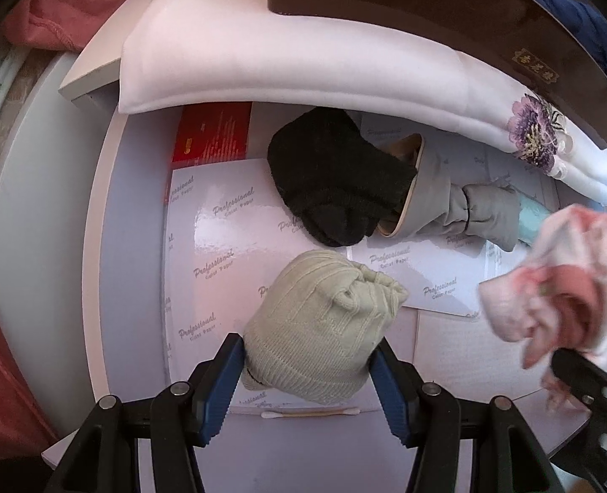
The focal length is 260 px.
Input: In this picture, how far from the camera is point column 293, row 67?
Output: Depth: 9.7cm.
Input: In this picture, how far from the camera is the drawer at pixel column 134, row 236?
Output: Depth: 16.0cm.
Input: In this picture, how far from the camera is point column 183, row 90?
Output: Depth: 10.0cm.
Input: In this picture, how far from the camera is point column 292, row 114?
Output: Depth: 22.4cm.
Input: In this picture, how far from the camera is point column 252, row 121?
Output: Depth: 22.1cm.
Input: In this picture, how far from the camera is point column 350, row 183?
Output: Depth: 16.1cm.
